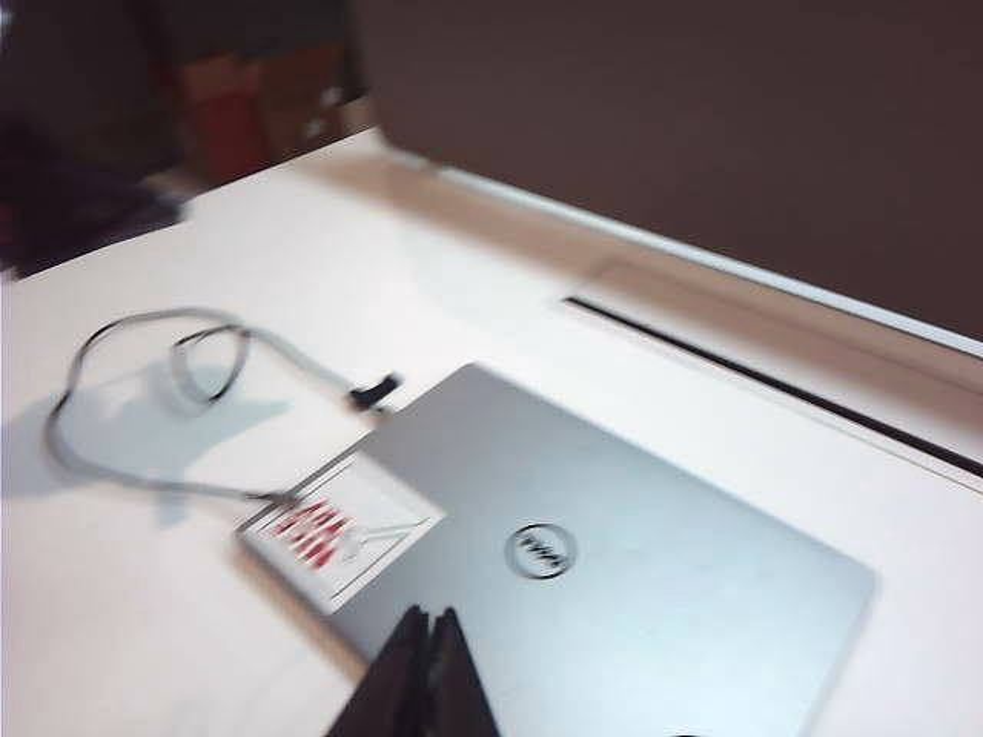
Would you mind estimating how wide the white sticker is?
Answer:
3.7 inches
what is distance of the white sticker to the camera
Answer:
17.7 inches
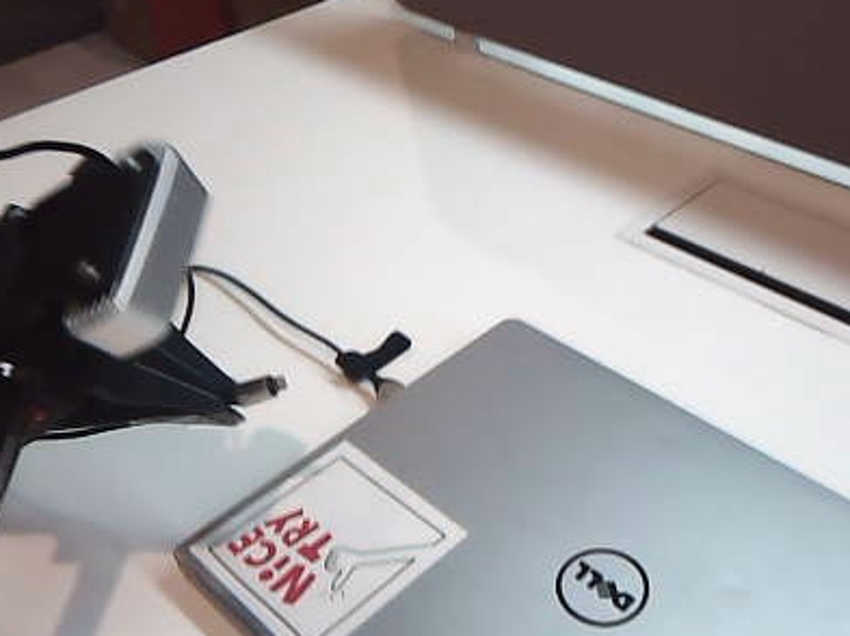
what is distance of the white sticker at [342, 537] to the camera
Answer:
17.8 inches
